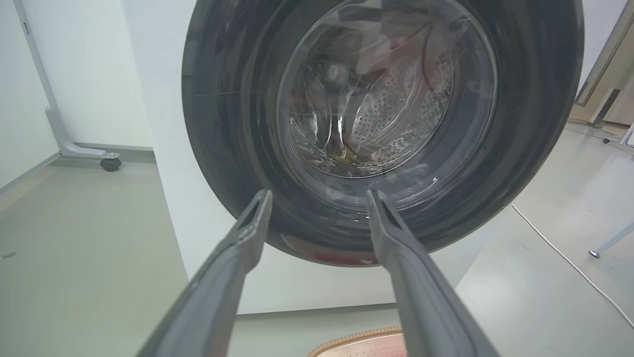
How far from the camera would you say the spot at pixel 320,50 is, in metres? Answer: 0.272 metres
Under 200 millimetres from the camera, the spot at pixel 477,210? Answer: no
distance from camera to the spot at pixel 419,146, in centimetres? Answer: 37.3 centimetres
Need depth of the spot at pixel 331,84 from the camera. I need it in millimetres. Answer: 305 millimetres
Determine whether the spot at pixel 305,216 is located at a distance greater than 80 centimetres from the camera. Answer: no
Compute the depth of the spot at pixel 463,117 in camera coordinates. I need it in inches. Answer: 13.0 inches
